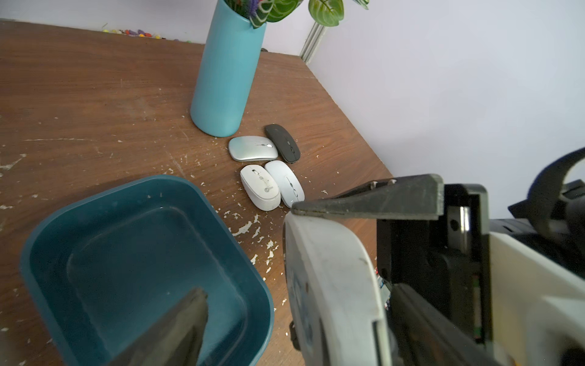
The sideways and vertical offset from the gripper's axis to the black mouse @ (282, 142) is 3 centimeters left and 6 centimeters down.
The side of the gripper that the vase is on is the left.
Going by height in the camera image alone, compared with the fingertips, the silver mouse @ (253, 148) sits higher.
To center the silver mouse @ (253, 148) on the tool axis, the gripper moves 9 centimeters left and 5 centimeters down.
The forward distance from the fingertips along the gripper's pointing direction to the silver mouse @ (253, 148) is 35 centimeters.
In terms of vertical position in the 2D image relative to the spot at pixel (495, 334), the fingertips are further up.
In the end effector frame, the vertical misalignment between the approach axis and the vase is 8 centimeters up.
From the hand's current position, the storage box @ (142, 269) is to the left.
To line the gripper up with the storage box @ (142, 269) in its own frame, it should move 19 centimeters left and 12 centimeters down.
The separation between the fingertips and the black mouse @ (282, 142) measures 41 centimeters.
